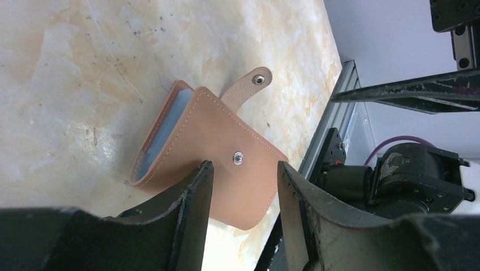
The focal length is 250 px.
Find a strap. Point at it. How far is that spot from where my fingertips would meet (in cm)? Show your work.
Where the fingertips would meet: pixel (244, 167), depth ≈ 14.9 cm
Strap: pixel (252, 83), depth ≈ 20.6 cm
Ahead = object depth − fingertip depth = 20.6 − 14.9 = 5.7 cm
Right of the fingertips ≈ 0.7 cm
Down from the fingertips ≈ -6.3 cm
Distance = √(ahead² + right² + down²) = √(5.7² + 0.7² + (-6.3)²) = 8.5 cm
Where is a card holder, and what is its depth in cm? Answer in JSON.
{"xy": [198, 132], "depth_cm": 14.5}
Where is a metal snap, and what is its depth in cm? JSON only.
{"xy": [237, 156], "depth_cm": 16.8}
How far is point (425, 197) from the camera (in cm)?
24.8
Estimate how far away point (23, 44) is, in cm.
11.1
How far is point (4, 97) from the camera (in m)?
0.105
